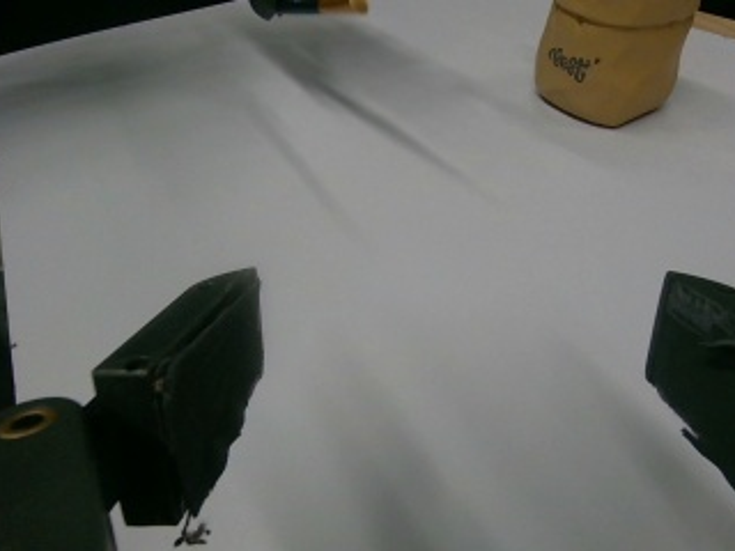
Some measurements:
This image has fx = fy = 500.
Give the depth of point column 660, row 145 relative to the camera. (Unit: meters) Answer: Approximately 0.27 m
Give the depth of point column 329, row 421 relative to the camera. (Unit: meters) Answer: Approximately 0.18 m
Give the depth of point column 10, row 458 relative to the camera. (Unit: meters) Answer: Approximately 0.06 m
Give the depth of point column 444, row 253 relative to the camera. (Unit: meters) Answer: Approximately 0.23 m
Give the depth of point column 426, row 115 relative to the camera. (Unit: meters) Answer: Approximately 0.33 m
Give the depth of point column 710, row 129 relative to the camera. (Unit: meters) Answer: Approximately 0.28 m
